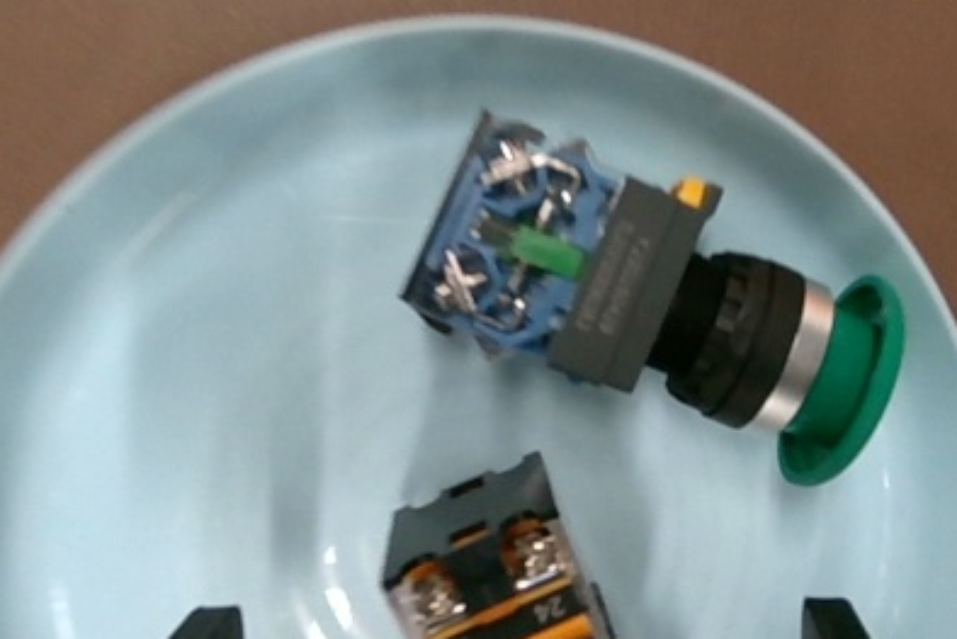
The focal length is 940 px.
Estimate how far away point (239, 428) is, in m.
0.17
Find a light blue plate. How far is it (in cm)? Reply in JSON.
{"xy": [188, 402], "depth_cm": 16.6}
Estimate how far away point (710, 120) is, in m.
0.16
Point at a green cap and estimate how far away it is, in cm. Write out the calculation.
Location: (836, 419)
Edge pixels: (806, 485), (890, 285)
Size in the image = sqrt((890 - 806)**2 + (485 - 285)**2) = 217 px
Actual size ~ 3.6 cm
Distance from the camera = focal length * actual size / size in the image = 940 * 3.6 / 217 = 15.6 cm
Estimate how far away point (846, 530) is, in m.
0.18
